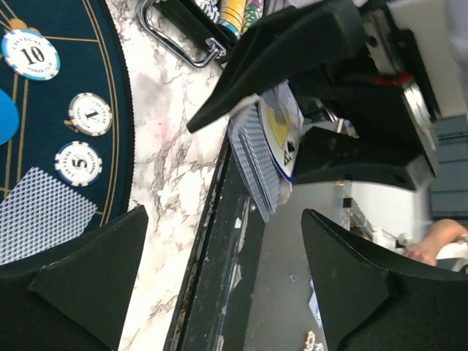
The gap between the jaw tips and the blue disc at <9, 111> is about 18.8 cm.
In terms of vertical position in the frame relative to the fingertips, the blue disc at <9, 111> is further up.
